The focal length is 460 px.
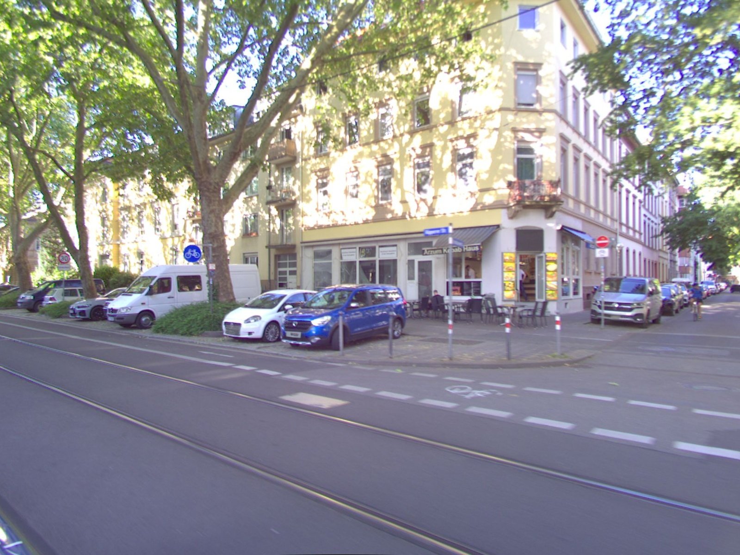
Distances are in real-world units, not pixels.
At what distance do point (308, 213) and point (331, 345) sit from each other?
18534 mm

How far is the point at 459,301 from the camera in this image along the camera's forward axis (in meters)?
22.8

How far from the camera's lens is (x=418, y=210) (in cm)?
2415

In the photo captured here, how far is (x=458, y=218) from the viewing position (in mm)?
22847

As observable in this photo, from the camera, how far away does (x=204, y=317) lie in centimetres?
1505

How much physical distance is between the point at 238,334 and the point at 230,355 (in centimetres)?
106

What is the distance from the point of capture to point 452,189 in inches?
908

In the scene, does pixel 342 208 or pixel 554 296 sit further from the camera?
pixel 342 208

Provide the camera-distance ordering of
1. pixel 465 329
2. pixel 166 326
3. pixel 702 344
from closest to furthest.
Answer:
pixel 702 344
pixel 166 326
pixel 465 329

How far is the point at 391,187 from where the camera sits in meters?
25.3

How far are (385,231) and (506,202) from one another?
6.69m

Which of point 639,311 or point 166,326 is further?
point 639,311

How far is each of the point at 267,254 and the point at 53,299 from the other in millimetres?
12930

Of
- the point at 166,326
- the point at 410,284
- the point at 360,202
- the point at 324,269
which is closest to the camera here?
the point at 166,326

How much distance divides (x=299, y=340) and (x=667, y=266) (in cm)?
5898

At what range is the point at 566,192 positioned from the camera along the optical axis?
2361 centimetres

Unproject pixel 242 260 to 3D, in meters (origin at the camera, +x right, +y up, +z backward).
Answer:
(-9.36, 1.22, -33.27)

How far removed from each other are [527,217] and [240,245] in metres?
20.4

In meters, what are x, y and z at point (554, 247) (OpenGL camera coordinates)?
(8.48, 1.36, -21.88)

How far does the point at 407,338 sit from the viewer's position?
14934mm

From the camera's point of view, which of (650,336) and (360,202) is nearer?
(650,336)

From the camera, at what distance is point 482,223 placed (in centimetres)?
2212

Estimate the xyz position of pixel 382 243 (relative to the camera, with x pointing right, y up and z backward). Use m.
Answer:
(0.66, 1.83, -25.19)
